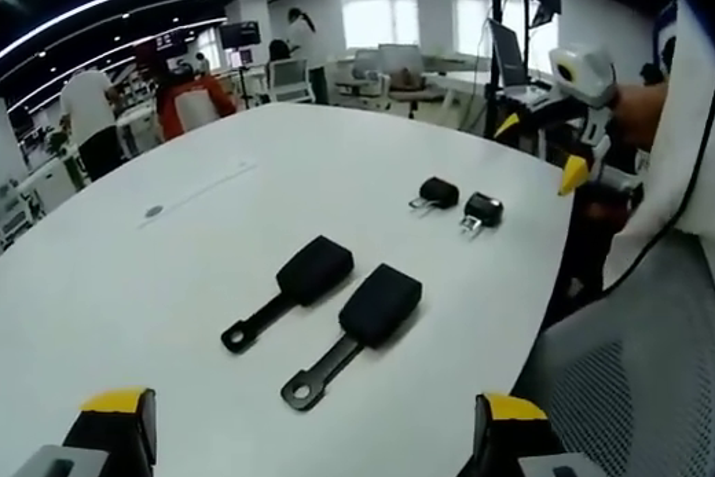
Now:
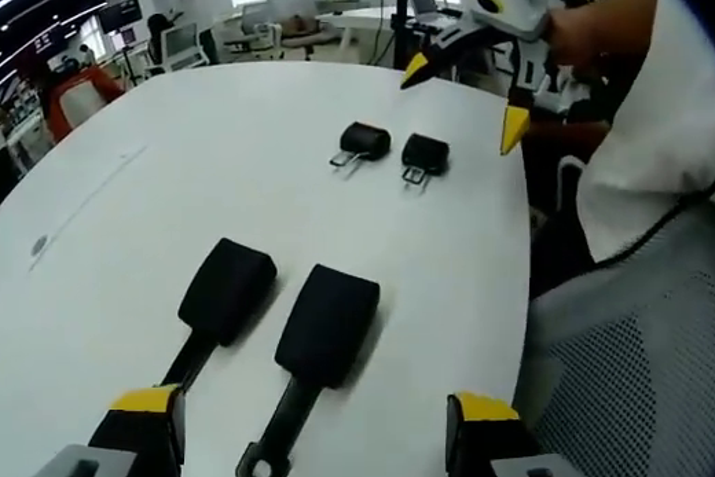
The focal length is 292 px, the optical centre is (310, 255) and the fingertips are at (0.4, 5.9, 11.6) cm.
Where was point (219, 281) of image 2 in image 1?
[312, 260]
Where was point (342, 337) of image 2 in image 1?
[389, 309]
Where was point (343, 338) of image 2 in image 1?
[389, 310]
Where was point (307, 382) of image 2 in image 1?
[355, 340]
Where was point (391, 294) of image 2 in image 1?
[431, 297]
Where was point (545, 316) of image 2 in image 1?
[549, 341]
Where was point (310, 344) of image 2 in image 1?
[364, 314]
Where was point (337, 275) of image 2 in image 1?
[395, 273]
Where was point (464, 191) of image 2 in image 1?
[508, 242]
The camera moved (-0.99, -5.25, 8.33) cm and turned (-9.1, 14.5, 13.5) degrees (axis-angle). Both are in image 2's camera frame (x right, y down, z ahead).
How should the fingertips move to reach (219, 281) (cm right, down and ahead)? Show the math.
Match in image 1: (312, 260)
Lens distortion: small
With the camera's turn undone = (312, 260) rotated by (9.1, -14.5, -13.5) degrees = (232, 221)
Shift in y = 221 − 281 = -60 px
Pixels from centre = 221 − 255 = -34 px
Depth = (focal length × move down − pixels from centre × move ahead) / shift = (292 × (-5.25) − (-34) × 8.33) / (-60) = (-1533 − (-283.22)) / (-60) = -1249.78 / (-60) = 20.8 cm
Right of the camera ≈ -6.7 cm
Down from the camera ≈ 1.9 cm
From the fingertips = (right, down, depth) − fingertips = (-6.7, 1.9, 20.8) − (0.4, 5.9, 11.6) = (-7.1, -4.0, 9.2) cm
Between the fingers? no
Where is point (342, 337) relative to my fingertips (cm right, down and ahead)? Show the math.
Match in image 1: (389, 309)
Lens distortion: small
With the camera's turn undone = (389, 309) rotated by (9.1, -14.5, -13.5) degrees = (318, 251)
Shift in y = 251 − 337 = -86 px
Pixels from centre = 251 − 255 = -4 px
Depth = (focal length × move down − pixels from centre × move ahead) / shift = (292 × (-5.25) − (-4) × 8.33) / (-86) = (-1533 − (-33.32)) / (-86) = -1499.68 / (-86) = 17.4 cm
Right of the camera = (x − centre x) × depth / focal length = (342 − 310) × 17.4 / 292 = 1.9 cm
Down from the camera = (y − centre y) × depth / focal length = (337 − 255) × 17.4 / 292 = 4.9 cm
From the fingertips = (right, down, depth) − fingertips = (1.9, 4.9, 17.4) − (0.4, 5.9, 11.6) = (1.5, -1.0, 5.8) cm
Between the fingers? no
